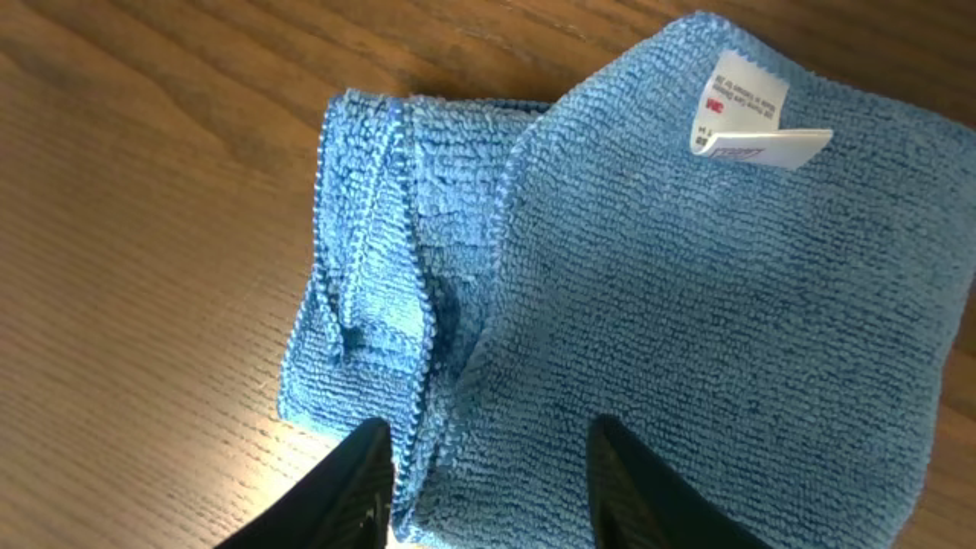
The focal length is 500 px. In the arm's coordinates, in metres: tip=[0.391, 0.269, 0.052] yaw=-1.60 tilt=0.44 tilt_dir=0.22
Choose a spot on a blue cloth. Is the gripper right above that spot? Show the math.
Blue cloth: at (574, 273)
Where the gripper would land: (490, 431)
Offset right in the image ~ 0.018 m
Offset up in the image ~ 0.035 m
Image right, in the arm's axes = (cos(yaw), sin(yaw)) = (cos(-1.60), sin(-1.60)) = (-0.029, -1.000)
Image up, in the arm's axes = (-sin(yaw), cos(yaw)) = (1.000, -0.029)
Move = offset right * image right + offset up * image up = 0.018 * (-0.029, -1.000) + 0.035 * (1.000, -0.029) = (0.034, -0.019) m
New position = tip + move = (0.391, 0.269) + (0.034, -0.019) = (0.425, 0.250) m
Length of the move = sqrt(0.034**2 + (-0.019)**2) = 0.039 m
Lined up (within 0.02 m)? 0.039 >= 0.02, so no
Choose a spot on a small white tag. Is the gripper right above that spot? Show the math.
Small white tag: at (737, 134)
Where the gripper would land: (490, 431)
Offset right in the image ~ 0.053 m
Offset up in the image ~ 0.065 m
Image right, in the arm's axes = (cos(yaw), sin(yaw)) = (cos(-1.60), sin(-1.60)) = (-0.029, -1.000)
Image up, in the arm's axes = (-sin(yaw), cos(yaw)) = (1.000, -0.029)
Move = offset right * image right + offset up * image up = 0.053 * (-0.029, -1.000) + 0.065 * (1.000, -0.029) = (0.063, -0.055) m
New position = tip + move = (0.391, 0.269) + (0.063, -0.055) = (0.454, 0.214) m
Length of the move = sqrt(0.063**2 + (-0.055)**2) = 0.084 m
Lined up (within 0.02 m)? 0.084 >= 0.02, so no
